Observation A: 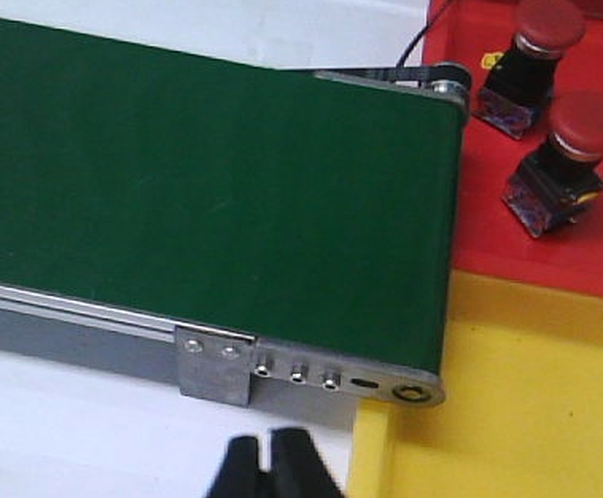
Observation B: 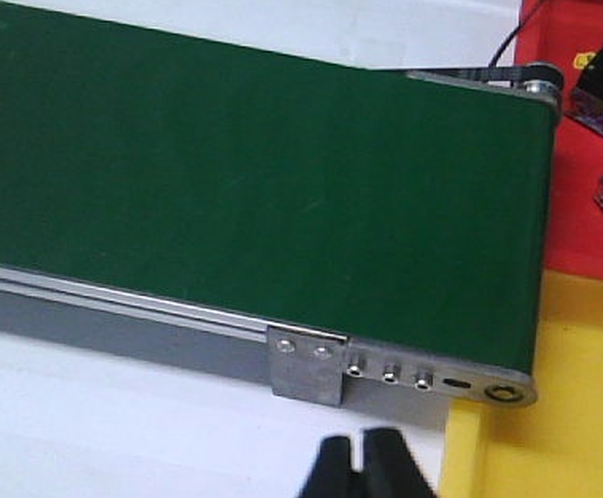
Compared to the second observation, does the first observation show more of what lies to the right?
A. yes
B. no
A
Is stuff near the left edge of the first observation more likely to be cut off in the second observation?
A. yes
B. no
B
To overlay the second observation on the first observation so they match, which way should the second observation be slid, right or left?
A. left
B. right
A
